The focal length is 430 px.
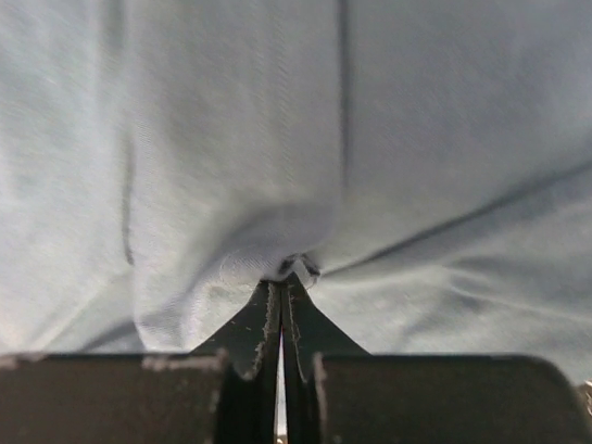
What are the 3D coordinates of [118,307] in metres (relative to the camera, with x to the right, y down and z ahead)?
(-0.098, 0.047, 0.231)

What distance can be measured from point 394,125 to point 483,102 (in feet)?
0.081

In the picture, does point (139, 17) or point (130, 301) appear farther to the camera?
point (130, 301)

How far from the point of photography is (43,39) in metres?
0.144

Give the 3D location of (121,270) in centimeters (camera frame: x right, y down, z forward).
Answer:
(-8.6, 2.4, 20.6)

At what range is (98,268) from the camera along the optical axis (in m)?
0.217

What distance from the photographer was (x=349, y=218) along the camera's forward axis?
14.5cm

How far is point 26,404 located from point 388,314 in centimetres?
15.1

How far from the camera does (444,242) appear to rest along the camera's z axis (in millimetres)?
139

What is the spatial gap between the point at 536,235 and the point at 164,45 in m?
0.125

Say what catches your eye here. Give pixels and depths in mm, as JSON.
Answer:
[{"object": "cloth", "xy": [287, 265], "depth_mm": 151}]

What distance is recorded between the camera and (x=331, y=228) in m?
0.147

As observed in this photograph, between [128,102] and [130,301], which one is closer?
[128,102]

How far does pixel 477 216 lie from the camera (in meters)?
0.132

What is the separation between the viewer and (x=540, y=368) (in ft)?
0.112

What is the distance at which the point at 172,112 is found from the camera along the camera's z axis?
13.7 cm

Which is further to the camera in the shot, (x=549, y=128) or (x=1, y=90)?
(x=1, y=90)

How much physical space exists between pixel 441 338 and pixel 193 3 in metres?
0.146
